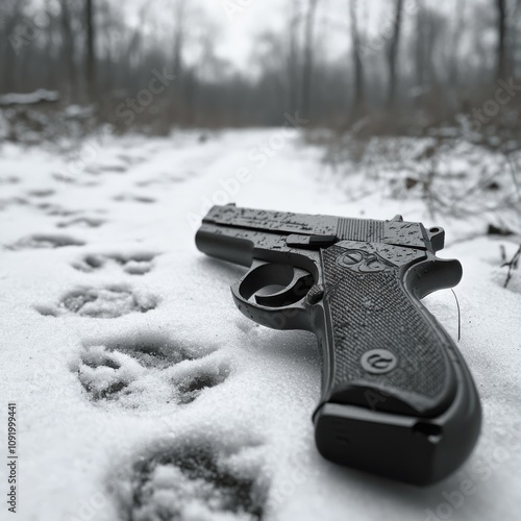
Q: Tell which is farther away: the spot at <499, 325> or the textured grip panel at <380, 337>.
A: The spot at <499, 325>.
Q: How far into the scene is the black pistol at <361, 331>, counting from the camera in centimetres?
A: Approx. 24.9 cm.
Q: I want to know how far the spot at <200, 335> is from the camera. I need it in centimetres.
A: Approx. 31.0 cm.
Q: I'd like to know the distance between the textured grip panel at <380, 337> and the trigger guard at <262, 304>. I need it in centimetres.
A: Approx. 7.5 cm.
